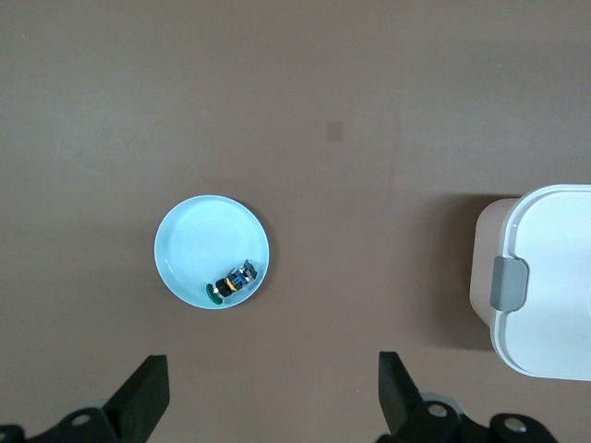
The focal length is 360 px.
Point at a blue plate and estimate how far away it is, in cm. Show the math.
Location: (208, 234)
Edges: (154, 252), (269, 252)
Span in pixels = 269 − 154 = 115 px
Real span ≈ 18.7 cm
Depth = focal length × real span / span in pixels = 360 × 18.7 / 115 = 58.5 cm
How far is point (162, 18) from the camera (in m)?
0.543
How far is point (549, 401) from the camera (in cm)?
59.1
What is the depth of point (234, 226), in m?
0.577
